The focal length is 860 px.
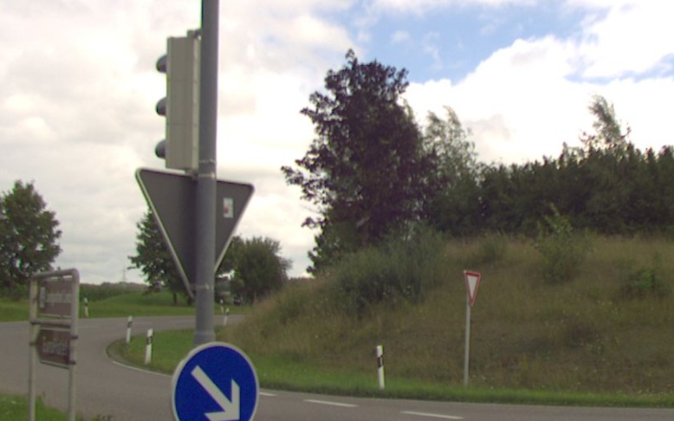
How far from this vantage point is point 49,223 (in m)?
60.3

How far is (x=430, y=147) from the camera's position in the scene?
42141 mm

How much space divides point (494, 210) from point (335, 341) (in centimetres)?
1673

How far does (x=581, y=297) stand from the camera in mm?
24602

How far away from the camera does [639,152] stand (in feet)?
121

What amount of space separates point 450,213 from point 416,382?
19397 millimetres

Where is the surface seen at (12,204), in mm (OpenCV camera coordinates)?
(-21744, -305, 59623)

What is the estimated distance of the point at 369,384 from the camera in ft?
70.6

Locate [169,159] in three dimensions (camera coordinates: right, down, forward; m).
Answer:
(-1.02, -0.30, 5.41)

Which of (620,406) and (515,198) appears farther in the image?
(515,198)

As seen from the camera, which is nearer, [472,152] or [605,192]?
[605,192]

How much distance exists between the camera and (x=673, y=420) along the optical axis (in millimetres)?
13818

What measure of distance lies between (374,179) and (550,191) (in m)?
7.77

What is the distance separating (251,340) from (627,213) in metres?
15.9

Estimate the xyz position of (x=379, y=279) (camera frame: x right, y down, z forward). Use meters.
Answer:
(1.47, 2.25, 29.00)

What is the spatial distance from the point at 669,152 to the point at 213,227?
151 feet

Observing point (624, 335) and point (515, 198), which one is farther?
point (515, 198)

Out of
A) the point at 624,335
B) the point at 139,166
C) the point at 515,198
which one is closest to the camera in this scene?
the point at 139,166

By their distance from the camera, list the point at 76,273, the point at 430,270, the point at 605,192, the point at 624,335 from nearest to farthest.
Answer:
the point at 76,273, the point at 624,335, the point at 430,270, the point at 605,192

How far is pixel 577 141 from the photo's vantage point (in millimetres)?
36432

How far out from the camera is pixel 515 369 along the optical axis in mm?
21306

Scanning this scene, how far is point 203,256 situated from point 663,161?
4428cm

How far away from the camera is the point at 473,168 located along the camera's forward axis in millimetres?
41799
